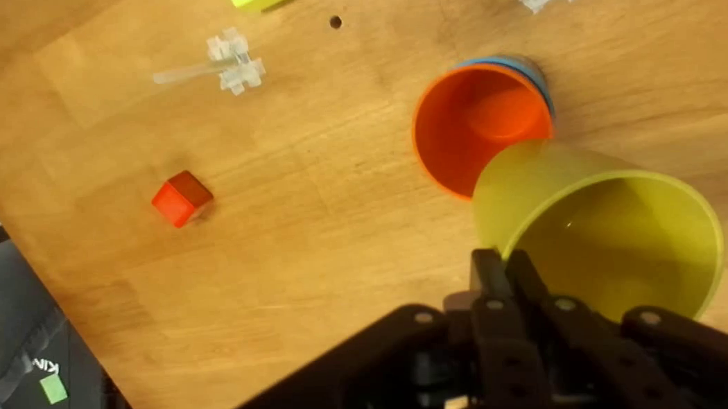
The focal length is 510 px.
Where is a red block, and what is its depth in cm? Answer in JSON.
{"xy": [183, 197], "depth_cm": 47.1}
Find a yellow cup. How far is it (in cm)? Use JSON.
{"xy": [614, 228], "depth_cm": 21.6}
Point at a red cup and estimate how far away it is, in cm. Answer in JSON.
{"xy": [482, 109], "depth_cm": 35.9}
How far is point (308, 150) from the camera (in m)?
0.44
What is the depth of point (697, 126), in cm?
33.8
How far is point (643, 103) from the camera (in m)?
0.34
